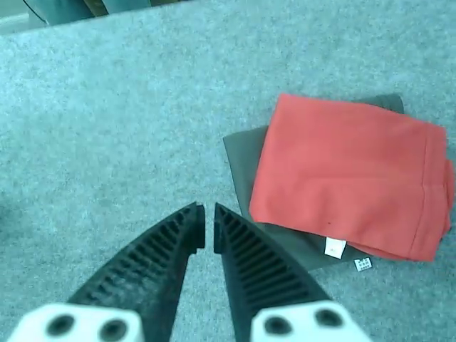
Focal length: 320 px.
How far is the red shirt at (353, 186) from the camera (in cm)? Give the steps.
Physical size ≈ 13.6 cm
Opposite edges: (339, 240), (377, 105)
Size in pixels = √((377 - 339)² + (240 - 105)²) = 140 px
Depth = focal length · physical size / size in pixels = 320 · 13.6 / 140 = 31.1 cm
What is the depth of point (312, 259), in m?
0.29
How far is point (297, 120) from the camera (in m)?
0.32
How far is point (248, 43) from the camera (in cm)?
38.3
